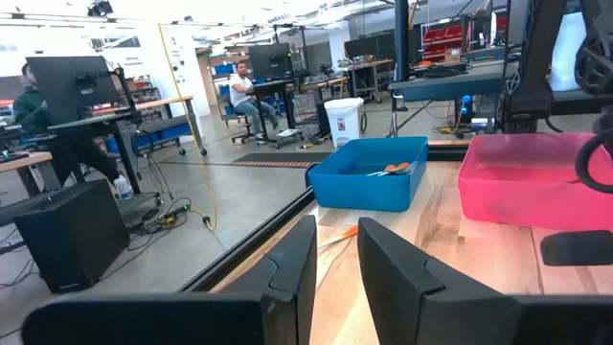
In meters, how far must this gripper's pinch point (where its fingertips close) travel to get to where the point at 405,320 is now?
0.05

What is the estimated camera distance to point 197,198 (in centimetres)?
332.6

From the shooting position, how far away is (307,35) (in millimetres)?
5402

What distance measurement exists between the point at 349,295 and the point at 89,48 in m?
5.96

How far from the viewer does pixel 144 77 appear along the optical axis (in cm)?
529.2

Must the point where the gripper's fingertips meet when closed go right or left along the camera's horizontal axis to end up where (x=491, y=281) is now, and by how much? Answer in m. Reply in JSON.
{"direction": "right", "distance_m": 0.190}

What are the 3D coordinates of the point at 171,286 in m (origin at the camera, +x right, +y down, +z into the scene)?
(-0.863, 0.693, 1.935)

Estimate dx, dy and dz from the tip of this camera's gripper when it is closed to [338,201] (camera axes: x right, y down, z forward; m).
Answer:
(0.043, 0.028, 0.455)

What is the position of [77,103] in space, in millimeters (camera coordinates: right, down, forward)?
(-1956, -603, 2583)

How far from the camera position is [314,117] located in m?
5.30

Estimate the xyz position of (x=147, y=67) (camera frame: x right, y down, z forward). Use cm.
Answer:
(-271.4, -181.6, 517.8)

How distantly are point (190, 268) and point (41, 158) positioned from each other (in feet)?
4.04

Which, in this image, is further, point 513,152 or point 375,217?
point 513,152

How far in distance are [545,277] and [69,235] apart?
93.07 inches

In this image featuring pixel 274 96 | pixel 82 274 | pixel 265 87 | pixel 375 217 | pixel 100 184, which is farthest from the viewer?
pixel 274 96

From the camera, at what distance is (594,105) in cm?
86.4

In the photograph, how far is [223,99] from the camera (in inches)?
224.51

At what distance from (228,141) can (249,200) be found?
2943 millimetres

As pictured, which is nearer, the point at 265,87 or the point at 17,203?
the point at 17,203

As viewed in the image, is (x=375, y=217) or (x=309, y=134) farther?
(x=309, y=134)

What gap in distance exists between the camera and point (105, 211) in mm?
2317

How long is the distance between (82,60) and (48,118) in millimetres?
565

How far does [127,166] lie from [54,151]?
2.342 ft

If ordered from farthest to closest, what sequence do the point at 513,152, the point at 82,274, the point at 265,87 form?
the point at 265,87 > the point at 82,274 > the point at 513,152

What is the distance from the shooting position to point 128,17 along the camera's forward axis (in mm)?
4857

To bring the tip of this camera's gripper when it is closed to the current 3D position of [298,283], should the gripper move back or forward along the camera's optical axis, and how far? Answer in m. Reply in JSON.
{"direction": "back", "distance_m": 0.048}

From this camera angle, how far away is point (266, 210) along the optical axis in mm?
2755
